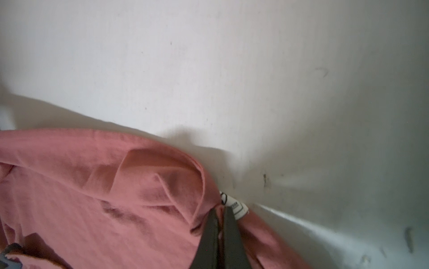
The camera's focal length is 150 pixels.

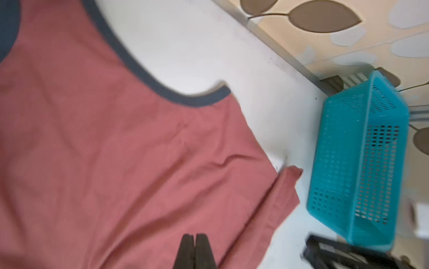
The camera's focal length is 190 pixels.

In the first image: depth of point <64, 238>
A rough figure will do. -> Roughly 19 cm from the viewpoint.
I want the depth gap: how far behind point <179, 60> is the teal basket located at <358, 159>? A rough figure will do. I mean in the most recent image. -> Approximately 12 cm.
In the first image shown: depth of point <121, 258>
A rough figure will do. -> It's about 15 cm away.
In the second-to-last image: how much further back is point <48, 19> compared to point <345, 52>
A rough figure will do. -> About 9 cm further away.
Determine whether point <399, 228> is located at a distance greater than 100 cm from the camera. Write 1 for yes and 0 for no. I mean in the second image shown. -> 0
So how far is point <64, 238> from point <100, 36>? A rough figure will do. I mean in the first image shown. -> approx 23 cm
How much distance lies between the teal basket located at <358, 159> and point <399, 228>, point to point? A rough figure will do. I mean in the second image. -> About 30 cm.
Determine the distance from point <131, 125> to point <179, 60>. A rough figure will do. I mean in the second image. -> My estimate is 12 cm.
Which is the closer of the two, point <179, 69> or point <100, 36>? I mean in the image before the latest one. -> Point <179, 69> is nearer.
